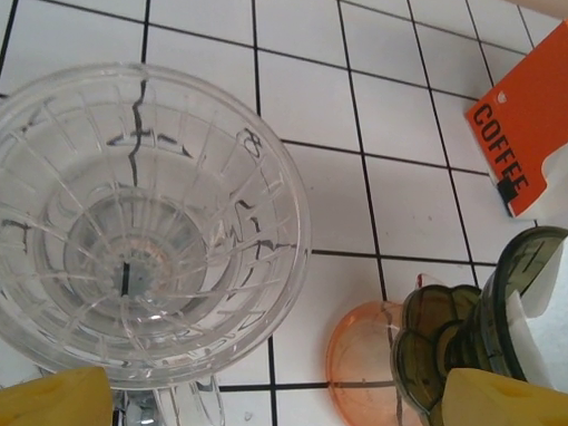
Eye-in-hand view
Prompt: Considering the dark green dripper at pixel [470, 340] and the packet at pixel [542, 115], which is closer to the gripper's fingertip position?
Response: the dark green dripper

Prompt: To line up with the orange saucer at pixel [365, 374], should the gripper sidestep left or right?
Response: right

Prompt: Destination is the dark green dripper at pixel [470, 340]. Moving the orange saucer at pixel [365, 374] there: closer to the camera or farther from the camera?
Response: closer

Prompt: To head to the orange saucer at pixel [365, 374], should the packet at pixel [542, 115] move down or up in the image?
Response: down

